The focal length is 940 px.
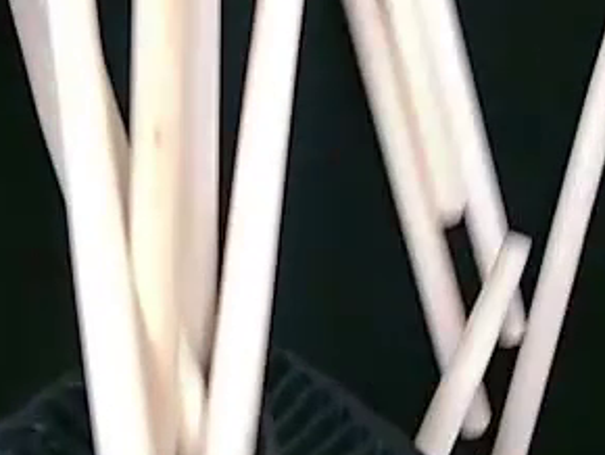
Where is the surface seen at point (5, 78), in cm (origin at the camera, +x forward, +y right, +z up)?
(14.6, -4.6, 2.3)

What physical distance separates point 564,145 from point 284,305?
0.184 feet

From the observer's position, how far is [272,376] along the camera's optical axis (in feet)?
0.406

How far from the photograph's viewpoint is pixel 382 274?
0.161m

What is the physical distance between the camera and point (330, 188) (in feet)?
0.518

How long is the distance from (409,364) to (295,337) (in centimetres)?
2.1

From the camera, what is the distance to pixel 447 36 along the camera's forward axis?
0.158 metres

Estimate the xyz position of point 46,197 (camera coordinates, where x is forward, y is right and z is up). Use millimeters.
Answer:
(149, -41, 5)

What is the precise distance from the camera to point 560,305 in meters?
0.167

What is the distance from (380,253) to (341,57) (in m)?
0.033

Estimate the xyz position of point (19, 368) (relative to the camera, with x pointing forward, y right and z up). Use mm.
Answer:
(150, -45, -23)

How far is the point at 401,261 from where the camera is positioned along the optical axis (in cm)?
16.2

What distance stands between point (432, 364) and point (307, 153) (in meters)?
0.043

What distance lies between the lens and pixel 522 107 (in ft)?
0.539

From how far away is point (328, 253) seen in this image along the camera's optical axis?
159 mm

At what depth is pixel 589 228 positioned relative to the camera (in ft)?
0.553
